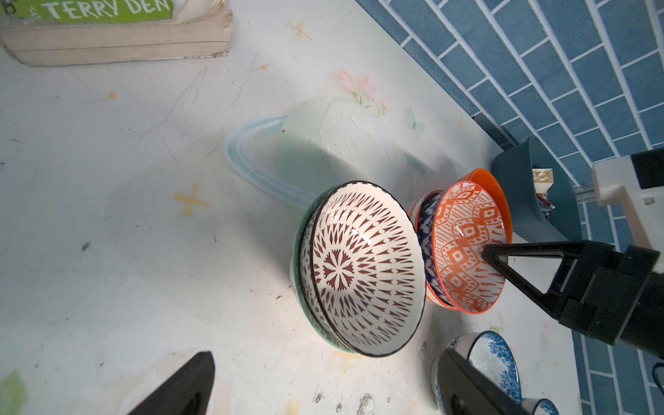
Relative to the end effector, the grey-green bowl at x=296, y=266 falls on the left.
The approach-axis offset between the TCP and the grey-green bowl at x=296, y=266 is 5.8 cm.
